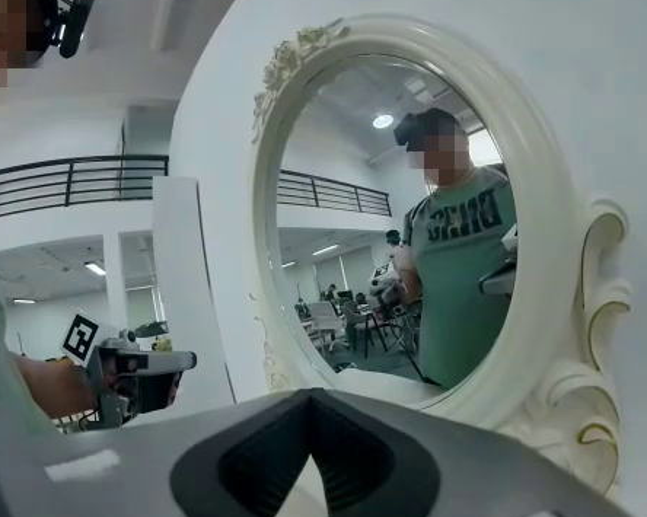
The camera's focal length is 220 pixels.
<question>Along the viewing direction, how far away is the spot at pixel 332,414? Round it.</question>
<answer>The spot at pixel 332,414 lies at roughly 9 centimeters from the camera.</answer>
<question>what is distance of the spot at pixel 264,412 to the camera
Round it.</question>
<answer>By my estimate, the spot at pixel 264,412 is 8 centimeters from the camera.</answer>
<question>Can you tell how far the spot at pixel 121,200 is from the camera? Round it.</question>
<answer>The estimated depth of the spot at pixel 121,200 from the camera is 257 centimeters.</answer>
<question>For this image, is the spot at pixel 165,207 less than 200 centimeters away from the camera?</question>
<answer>Yes</answer>
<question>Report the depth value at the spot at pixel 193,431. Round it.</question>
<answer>The distance from the camera to the spot at pixel 193,431 is 5 centimeters.</answer>
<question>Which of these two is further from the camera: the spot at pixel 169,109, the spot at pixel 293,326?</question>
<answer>In this photo, of the spot at pixel 169,109 and the spot at pixel 293,326, the more distant one is the spot at pixel 169,109.</answer>
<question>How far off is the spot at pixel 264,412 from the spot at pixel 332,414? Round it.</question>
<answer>distance from the spot at pixel 332,414 to the spot at pixel 264,412 is roughly 3 centimeters</answer>
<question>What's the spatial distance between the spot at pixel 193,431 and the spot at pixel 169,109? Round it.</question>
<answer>Going straight from the spot at pixel 193,431 to the spot at pixel 169,109 covers 524 centimeters.</answer>
